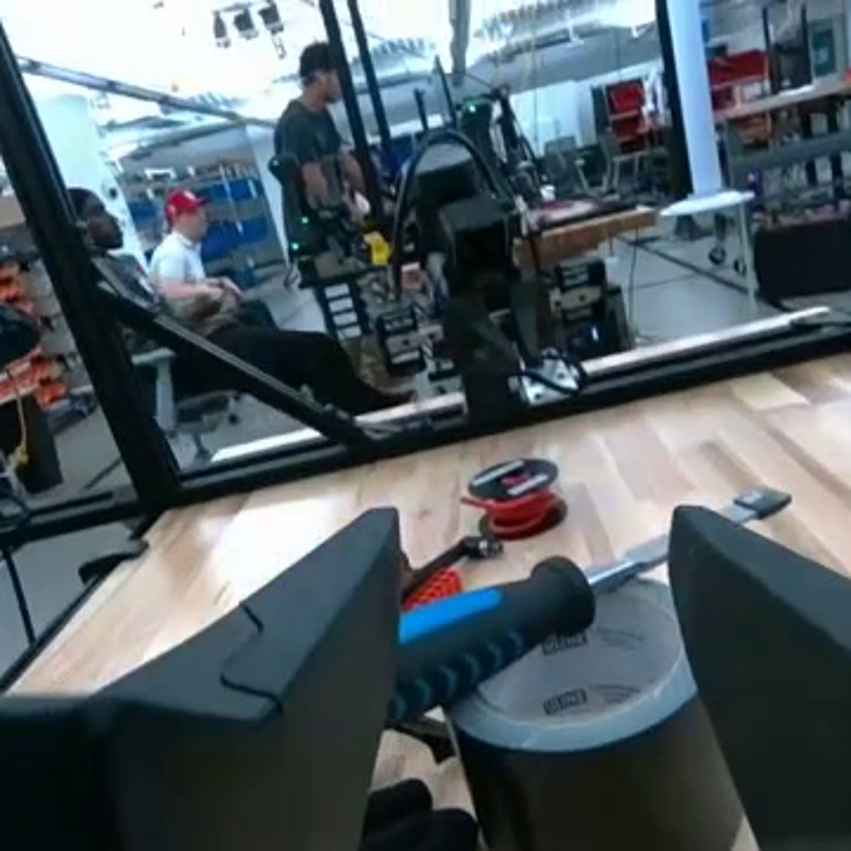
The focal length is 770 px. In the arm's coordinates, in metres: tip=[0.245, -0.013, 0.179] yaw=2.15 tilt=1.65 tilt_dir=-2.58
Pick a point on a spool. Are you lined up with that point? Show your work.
Spool: at (594, 767)
Going straight down, the gripper lands: below the image
Error right in the image ≈ 0.002 m
Error up in the image ≈ 0.102 m
Image right, in the arm's axes = (cos(yaw), sin(yaw)) = (cos(2.15), sin(2.15)) = (-0.547, 0.837)
Image up, in the arm's axes = (-sin(yaw), cos(yaw)) = (-0.837, -0.547)
Move = error right × image right + error up × image up = 0.002 × (-0.547, 0.837) + 0.102 × (-0.837, -0.547) = (-0.086, -0.054) m
New position = tip + move = (0.245, -0.013) + (-0.086, -0.054) = (0.159, -0.067) m
Length of the move = √((-0.086)² + (-0.054)²) = 0.102 m
Lined up (within 0.02 m)? 0.102 ≥ 0.02, so no
